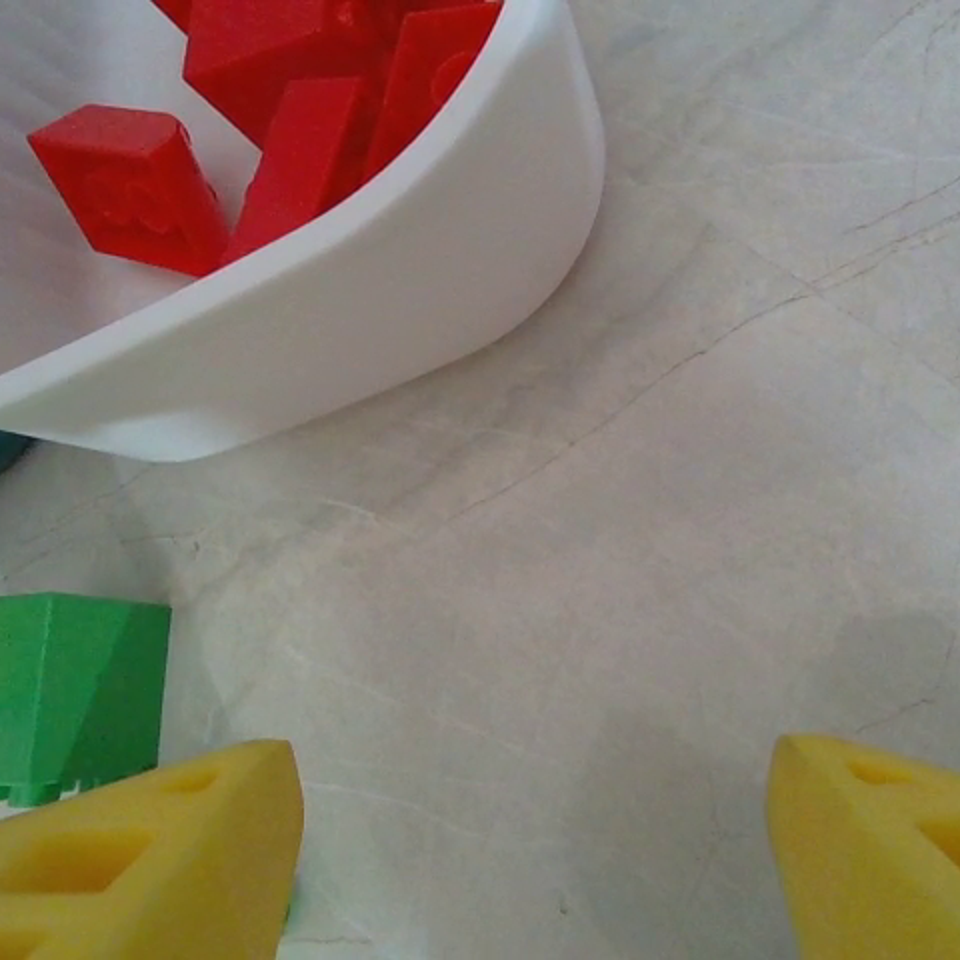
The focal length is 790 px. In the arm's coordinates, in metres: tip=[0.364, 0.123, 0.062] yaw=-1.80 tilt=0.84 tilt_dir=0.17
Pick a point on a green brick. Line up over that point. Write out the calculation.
Green brick: at (49, 689)
Where the gripper would land: (644, 759)
Gap right in the picture ~ -0.115 m
Gap up in the picture ~ 0.013 m
Picture right, in the arm's axes = (cos(yaw), sin(yaw)) = (cos(-1.80), sin(-1.80)) = (-0.227, -0.974)
Picture up, in the arm's axes = (-sin(yaw), cos(yaw)) = (0.974, -0.227)
Move = gap right * picture right + gap up * picture up = -0.115 * (-0.227, -0.974) + 0.013 * (0.974, -0.227) = (0.039, 0.109) m
New position = tip + move = (0.364, 0.123) + (0.039, 0.109) = (0.403, 0.232) m
Length of the move = sqrt(0.039**2 + 0.109**2) = 0.116 m
Lined up to begin with (within 0.02 m)? 0.116 >= 0.02, so no
